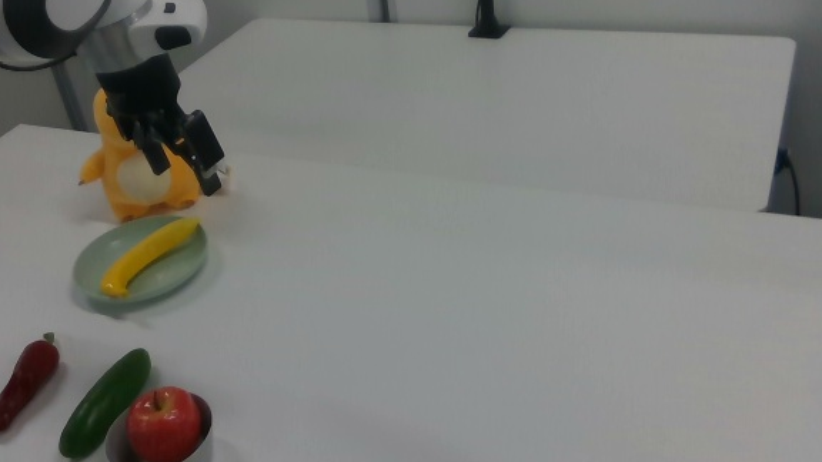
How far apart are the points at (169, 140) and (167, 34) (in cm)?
12.1
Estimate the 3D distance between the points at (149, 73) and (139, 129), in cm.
8.8
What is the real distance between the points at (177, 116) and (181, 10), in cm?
10.9
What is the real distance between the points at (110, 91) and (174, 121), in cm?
6.9
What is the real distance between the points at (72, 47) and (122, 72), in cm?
11.4
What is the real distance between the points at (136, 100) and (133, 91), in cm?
1.0
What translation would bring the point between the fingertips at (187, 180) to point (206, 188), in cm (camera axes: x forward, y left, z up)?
-4.2, -2.9, -1.1
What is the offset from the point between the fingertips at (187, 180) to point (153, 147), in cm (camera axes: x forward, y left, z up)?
0.6, 4.0, 3.7
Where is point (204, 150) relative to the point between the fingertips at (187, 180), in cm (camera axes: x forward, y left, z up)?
-5.9, -3.0, 3.0
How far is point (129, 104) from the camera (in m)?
0.866
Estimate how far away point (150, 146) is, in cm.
97.7
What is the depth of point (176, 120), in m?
0.885
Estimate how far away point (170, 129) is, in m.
0.891
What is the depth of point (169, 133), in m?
0.900
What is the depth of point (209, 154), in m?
0.901
